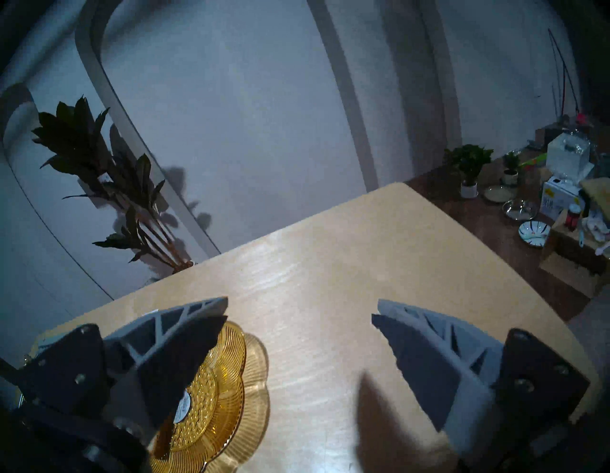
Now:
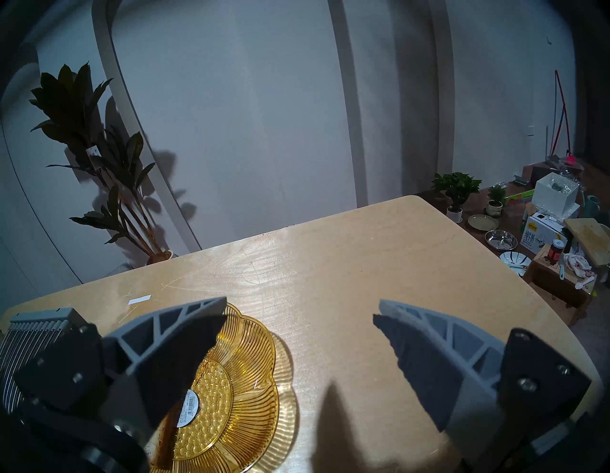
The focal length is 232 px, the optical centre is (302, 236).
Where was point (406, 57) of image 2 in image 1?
[396, 34]
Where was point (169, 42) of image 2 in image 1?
[158, 62]
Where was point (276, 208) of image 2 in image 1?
[287, 206]
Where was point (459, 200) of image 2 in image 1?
[472, 173]
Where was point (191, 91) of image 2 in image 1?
[188, 106]
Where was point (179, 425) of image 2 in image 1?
[175, 422]
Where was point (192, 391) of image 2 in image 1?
[186, 392]
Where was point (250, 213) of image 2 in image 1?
[263, 214]
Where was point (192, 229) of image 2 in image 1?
[211, 237]
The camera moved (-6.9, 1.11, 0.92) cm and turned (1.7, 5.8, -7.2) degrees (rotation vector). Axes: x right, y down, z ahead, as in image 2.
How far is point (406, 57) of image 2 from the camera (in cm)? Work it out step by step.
In image 1: (396, 34)
Lens distortion: too large to triangulate
Depth ≈ 139.2 cm
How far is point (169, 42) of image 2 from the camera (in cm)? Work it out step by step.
In image 1: (158, 62)
Lens distortion: too large to triangulate
Depth ≈ 114.4 cm
